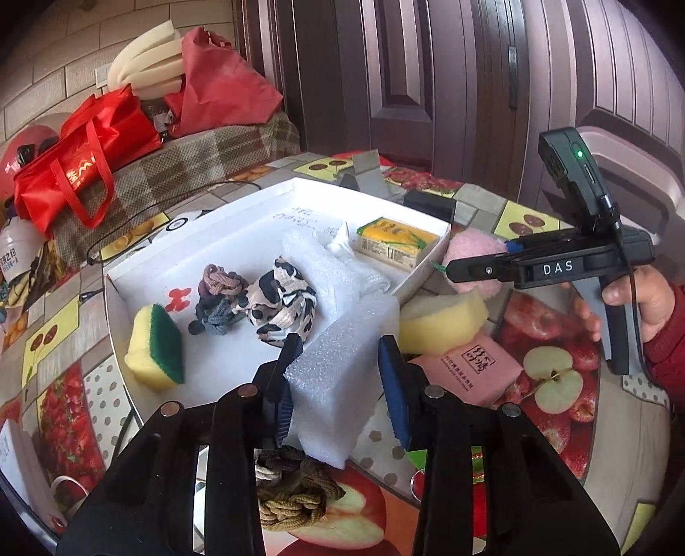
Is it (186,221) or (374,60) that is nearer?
(186,221)

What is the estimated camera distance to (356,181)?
0.368m

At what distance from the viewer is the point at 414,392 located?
7.7cm

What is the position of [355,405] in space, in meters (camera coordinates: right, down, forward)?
(0.007, 0.053, 0.104)

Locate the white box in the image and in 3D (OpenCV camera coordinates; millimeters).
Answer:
(202, 222), at (-170, -72, 293)

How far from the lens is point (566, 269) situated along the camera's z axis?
0.116m

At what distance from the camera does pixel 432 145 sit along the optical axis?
65.0cm

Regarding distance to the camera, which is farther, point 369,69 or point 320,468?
point 369,69

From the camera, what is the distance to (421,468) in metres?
0.120

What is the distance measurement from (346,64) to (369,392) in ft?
3.063

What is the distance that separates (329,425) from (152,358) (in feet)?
0.424

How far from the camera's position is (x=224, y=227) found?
0.317 m

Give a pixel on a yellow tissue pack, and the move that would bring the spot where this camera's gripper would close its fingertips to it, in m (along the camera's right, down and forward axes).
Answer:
(394, 242), offset (0.052, -0.071, 0.115)

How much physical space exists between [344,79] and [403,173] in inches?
20.55

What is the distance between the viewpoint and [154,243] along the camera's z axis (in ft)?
0.827

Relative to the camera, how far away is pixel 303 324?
184 mm

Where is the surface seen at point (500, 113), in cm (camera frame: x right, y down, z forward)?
(32.4, -33.6, 38.0)

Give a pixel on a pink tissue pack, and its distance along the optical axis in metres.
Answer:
(467, 374), 0.139 metres

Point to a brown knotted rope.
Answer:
(296, 492)

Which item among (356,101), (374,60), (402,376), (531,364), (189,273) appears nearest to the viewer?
(402,376)

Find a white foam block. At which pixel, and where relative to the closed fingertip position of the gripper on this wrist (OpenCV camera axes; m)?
(338, 377), offset (0.000, 0.000, -0.040)

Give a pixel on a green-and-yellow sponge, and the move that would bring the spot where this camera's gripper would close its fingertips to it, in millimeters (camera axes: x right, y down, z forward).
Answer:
(156,342), offset (-126, 8, 17)

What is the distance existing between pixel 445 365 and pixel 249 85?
71.9 centimetres
